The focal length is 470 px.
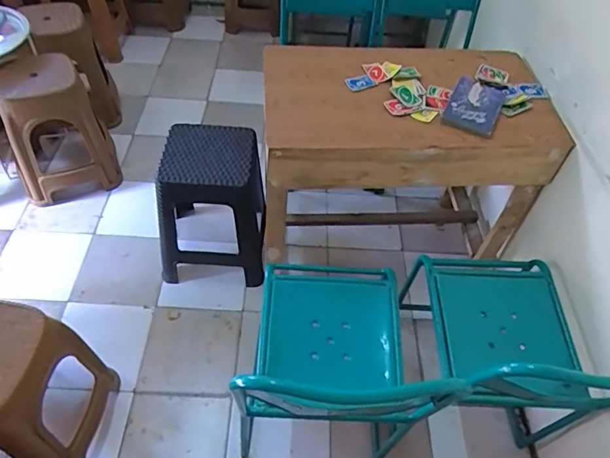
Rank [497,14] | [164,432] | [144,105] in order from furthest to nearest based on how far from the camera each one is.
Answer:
1. [144,105]
2. [497,14]
3. [164,432]

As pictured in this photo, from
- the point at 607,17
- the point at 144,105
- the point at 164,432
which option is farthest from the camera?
the point at 144,105

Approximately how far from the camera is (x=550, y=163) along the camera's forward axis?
125.6 cm

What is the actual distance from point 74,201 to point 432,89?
4.446 feet

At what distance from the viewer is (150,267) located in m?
1.637

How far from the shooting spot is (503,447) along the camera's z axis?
139.7 centimetres

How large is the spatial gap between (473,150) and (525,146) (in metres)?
0.128

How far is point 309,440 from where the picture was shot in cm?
134.6

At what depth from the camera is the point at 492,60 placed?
146.9 centimetres

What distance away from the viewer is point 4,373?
3.208 feet

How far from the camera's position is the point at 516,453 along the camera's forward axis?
1.379 metres

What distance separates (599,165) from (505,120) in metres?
0.255

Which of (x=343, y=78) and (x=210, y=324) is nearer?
(x=343, y=78)

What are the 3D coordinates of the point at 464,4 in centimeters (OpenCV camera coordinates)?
(72.6, -102.2, 215.7)

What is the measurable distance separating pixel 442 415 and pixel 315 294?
23.01 inches

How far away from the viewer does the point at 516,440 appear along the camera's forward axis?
136.9 cm

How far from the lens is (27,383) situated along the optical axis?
971 millimetres

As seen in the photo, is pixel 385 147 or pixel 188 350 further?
pixel 188 350

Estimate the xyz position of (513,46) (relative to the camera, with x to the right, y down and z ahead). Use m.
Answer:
(0.699, -0.614, 1.587)

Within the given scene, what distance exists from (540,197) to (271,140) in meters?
0.796

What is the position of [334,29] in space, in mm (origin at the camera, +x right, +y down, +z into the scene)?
(153, -1054, 2493)

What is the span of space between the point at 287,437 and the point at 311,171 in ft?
2.482

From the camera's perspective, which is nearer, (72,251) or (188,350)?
(188,350)
